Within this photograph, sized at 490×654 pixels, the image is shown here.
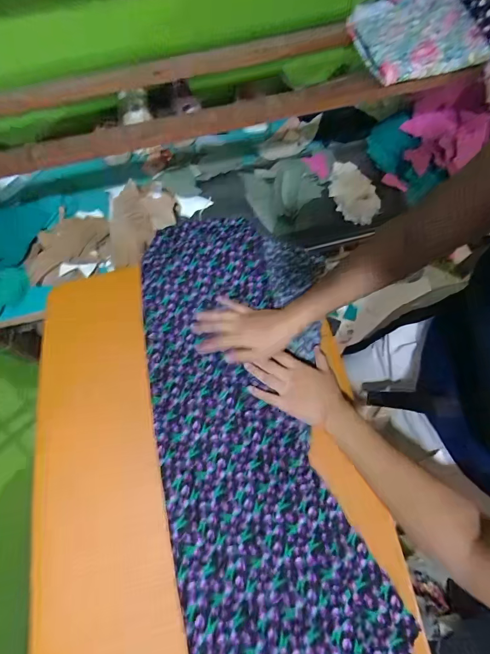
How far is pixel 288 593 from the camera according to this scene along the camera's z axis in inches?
18.28

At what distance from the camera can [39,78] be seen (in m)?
0.812

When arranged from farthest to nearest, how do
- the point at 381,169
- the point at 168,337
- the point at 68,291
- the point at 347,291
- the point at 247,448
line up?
the point at 381,169 > the point at 68,291 > the point at 168,337 > the point at 247,448 > the point at 347,291

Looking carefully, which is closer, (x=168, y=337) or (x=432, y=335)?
(x=432, y=335)

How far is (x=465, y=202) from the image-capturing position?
41.9 cm

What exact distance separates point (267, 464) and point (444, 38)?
0.730 metres

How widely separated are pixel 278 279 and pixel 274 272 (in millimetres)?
14

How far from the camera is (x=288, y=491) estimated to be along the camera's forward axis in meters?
0.506

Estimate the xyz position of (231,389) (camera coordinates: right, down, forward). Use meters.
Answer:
(-0.021, 0.092, 0.542)

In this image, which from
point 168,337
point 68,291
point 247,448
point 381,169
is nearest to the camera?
point 247,448

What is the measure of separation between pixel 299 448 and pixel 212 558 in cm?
17.9

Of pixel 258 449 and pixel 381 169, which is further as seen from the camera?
pixel 381 169

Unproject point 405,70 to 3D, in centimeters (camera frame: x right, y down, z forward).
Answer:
(25.9, -41.3, 55.9)

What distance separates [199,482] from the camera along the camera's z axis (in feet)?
1.672

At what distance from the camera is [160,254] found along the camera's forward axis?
63.2cm

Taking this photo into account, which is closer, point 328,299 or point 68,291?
point 328,299

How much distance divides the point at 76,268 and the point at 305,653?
0.715 m

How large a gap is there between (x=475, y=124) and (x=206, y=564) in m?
1.039

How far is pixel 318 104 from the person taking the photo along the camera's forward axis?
57.0 cm

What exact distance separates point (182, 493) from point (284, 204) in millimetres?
596

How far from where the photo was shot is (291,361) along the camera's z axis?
51.8 centimetres

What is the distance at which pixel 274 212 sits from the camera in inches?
30.39

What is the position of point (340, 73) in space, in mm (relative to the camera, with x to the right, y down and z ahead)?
(256, -679, 922)
